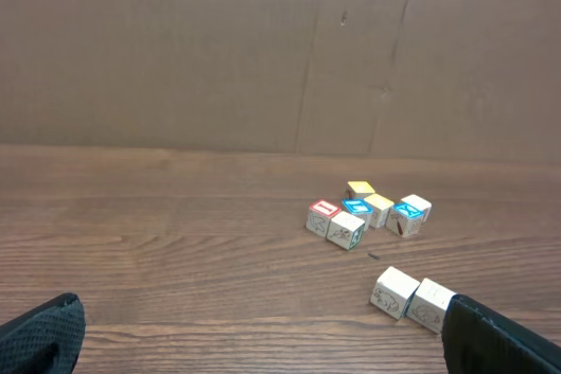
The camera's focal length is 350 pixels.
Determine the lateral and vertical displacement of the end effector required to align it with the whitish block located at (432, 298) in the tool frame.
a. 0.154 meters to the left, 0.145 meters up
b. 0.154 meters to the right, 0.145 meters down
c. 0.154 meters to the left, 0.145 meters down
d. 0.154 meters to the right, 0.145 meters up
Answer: b.
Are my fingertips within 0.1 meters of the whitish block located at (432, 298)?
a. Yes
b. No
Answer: b.
